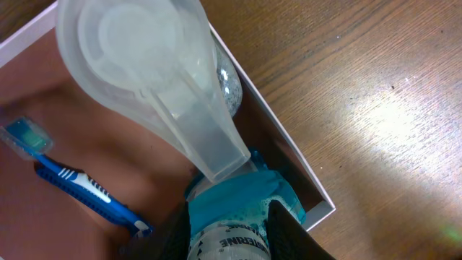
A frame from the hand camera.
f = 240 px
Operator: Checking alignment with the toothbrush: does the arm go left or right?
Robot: Should be left.
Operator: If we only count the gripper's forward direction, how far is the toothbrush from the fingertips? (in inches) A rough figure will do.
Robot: Close to 4 in.
